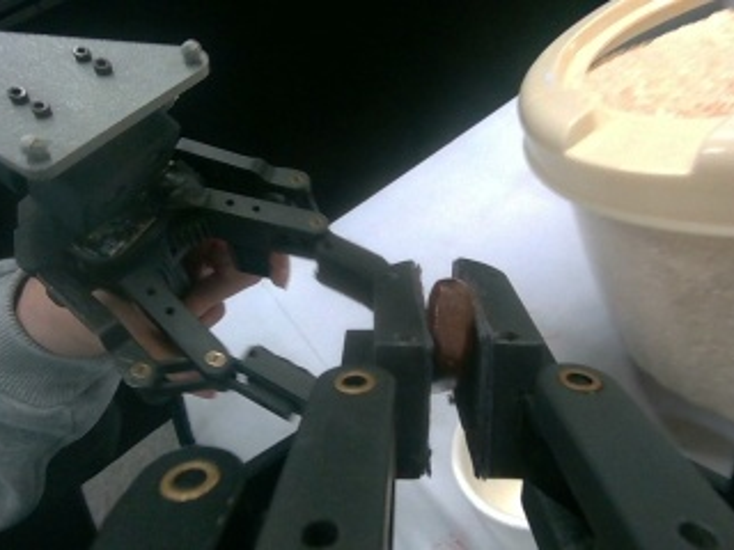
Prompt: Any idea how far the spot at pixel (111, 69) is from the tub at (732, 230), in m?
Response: 0.179 m

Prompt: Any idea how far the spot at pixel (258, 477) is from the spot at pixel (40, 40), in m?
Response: 0.160 m

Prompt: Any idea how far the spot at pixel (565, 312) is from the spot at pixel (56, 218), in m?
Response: 0.263 m

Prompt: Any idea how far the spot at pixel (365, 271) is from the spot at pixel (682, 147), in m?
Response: 0.107 m

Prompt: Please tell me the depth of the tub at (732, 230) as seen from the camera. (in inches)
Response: 4.7 in

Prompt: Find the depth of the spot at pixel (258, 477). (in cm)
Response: 6.2 cm

